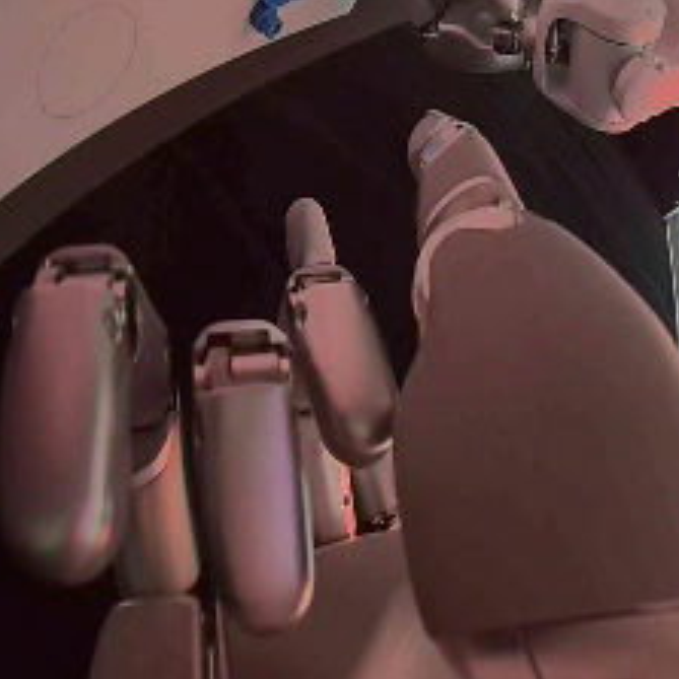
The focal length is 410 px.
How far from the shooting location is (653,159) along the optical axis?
1959 mm

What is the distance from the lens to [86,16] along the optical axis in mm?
162

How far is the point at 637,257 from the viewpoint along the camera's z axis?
1705 mm

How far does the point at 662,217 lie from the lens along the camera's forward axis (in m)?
2.083

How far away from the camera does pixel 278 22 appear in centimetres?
27.6

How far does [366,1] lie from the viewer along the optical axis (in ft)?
1.372

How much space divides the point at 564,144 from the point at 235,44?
1.762 meters

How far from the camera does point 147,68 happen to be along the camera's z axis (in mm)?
230

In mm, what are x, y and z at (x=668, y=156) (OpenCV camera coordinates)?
(2027, -900, 1905)

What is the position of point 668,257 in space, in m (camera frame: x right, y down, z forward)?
(2.006, -0.376, 1.968)

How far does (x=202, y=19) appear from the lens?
0.235 metres

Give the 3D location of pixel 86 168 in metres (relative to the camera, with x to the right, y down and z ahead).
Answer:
(-0.184, -0.091, 0.260)

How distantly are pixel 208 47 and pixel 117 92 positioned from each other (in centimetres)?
7.6

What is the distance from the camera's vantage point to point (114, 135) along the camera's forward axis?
26.1 centimetres
